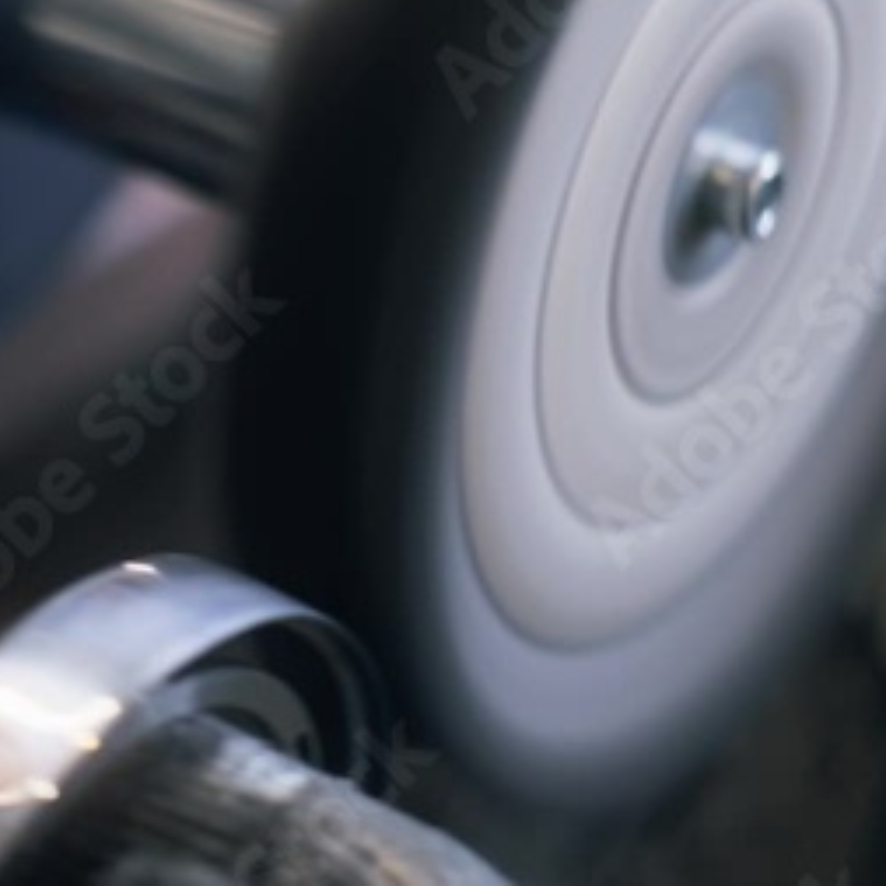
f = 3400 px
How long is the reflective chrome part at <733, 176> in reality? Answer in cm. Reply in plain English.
Measured along its longest side, the reflective chrome part at <733, 176> is about 2.3 cm.

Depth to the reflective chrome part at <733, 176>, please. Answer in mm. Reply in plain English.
From where the picture was taken, the reflective chrome part at <733, 176> is about 334 mm away.

